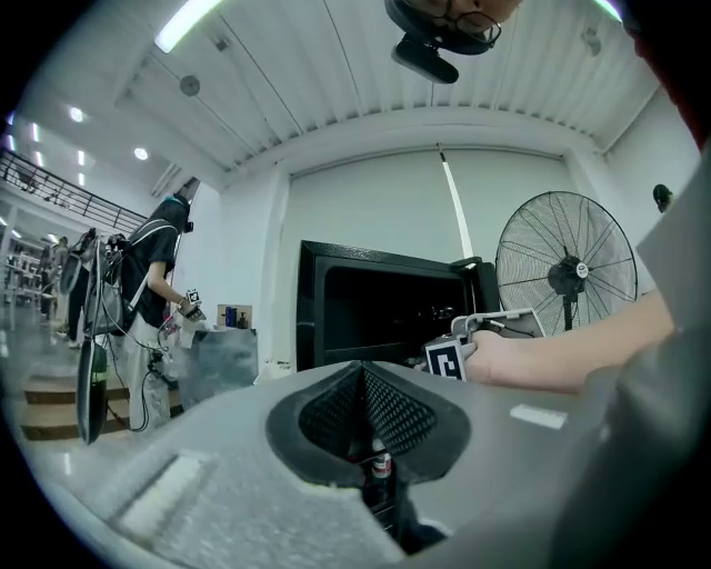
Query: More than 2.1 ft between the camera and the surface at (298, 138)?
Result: yes
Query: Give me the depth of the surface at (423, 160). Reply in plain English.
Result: The camera sees the surface at (423, 160) at a depth of 4.7 ft.
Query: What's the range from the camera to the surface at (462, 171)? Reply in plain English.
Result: The surface at (462, 171) sits 4.3 ft from the camera.
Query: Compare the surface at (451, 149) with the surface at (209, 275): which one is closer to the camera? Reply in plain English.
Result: Comparing the surface at (451, 149) with the surface at (209, 275), the nearer to the camera is the surface at (451, 149).
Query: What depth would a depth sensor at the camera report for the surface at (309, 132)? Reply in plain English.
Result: The camera's distance to the surface at (309, 132) comes out to 4.9 ft.
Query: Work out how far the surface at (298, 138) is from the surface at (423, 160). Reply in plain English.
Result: distance from the surface at (298, 138) to the surface at (423, 160) is roughly 4.7 ft
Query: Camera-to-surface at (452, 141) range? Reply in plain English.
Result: The camera's distance to the surface at (452, 141) comes out to 4.4 ft.
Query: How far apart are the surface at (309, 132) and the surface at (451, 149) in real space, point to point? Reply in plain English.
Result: Measured point to point, the surface at (309, 132) and the surface at (451, 149) are 5.2 ft apart.
